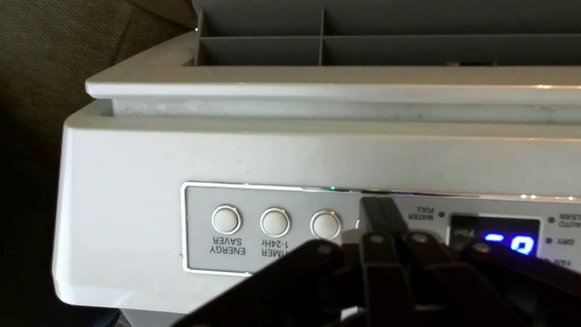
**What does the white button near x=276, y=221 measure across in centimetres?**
1.5 cm

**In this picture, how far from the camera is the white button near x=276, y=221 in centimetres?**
19.1 cm

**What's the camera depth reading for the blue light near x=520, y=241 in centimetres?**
17.8 cm

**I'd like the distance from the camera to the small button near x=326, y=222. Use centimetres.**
18.7 cm

